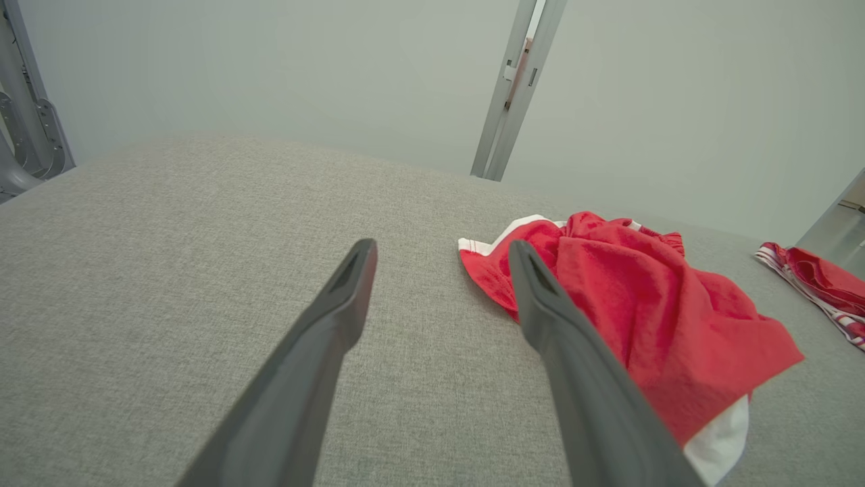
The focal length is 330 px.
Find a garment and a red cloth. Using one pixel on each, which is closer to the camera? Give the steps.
Garment: at (800, 271), depth ~ 39.8 cm
Red cloth: at (698, 347), depth ~ 16.7 cm
Comparison: 16.7 < 39.8
Answer: red cloth
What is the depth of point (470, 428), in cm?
18.3
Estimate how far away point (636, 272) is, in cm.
20.3
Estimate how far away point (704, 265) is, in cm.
38.4
